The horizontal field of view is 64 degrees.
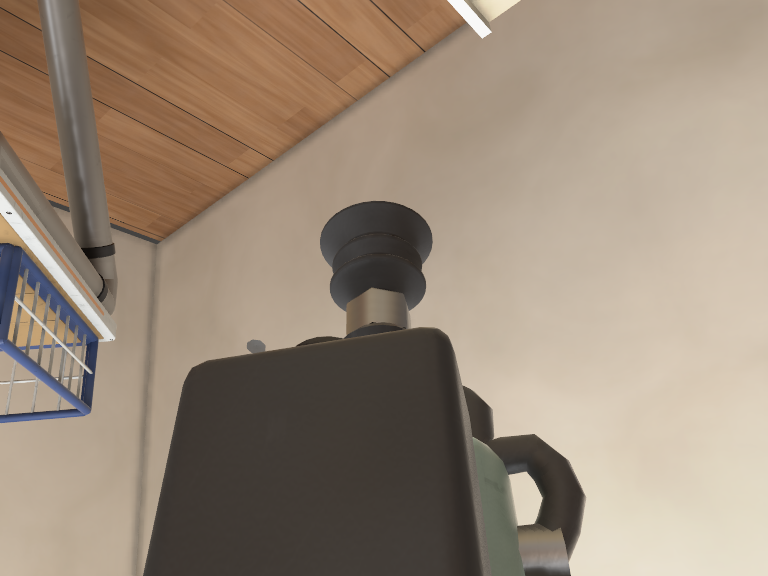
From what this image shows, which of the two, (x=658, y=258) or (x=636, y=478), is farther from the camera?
(x=658, y=258)

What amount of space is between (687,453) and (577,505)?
107.5cm

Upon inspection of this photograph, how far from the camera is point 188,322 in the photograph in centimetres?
214.2

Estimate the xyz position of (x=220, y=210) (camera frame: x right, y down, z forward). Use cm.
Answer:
(-59.6, -28.2, 221.8)

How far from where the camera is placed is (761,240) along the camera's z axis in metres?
1.04

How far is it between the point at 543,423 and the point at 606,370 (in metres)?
0.16

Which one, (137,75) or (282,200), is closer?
(137,75)

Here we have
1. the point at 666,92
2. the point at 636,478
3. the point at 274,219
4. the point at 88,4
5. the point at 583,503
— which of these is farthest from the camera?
the point at 274,219

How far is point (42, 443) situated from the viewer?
6.072 ft

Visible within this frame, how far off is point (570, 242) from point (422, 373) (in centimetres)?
127.1

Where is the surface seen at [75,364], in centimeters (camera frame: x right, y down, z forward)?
(-102.4, 25.4, 202.1)

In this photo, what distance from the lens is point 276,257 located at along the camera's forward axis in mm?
1916

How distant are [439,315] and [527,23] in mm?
763

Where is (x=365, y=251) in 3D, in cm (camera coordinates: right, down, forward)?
(-0.4, -0.7, 12.3)

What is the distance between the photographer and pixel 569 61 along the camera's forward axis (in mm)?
1402

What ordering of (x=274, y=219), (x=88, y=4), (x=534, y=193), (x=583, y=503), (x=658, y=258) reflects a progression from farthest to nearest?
1. (x=274, y=219)
2. (x=88, y=4)
3. (x=534, y=193)
4. (x=658, y=258)
5. (x=583, y=503)

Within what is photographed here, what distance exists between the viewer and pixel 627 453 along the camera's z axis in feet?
3.54

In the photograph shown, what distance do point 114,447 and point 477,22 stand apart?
1880 millimetres

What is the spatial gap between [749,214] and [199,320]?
5.449 feet

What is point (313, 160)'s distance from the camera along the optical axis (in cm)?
193.6

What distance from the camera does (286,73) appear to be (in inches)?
68.86

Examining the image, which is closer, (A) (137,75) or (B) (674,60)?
(B) (674,60)

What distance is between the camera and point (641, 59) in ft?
4.21
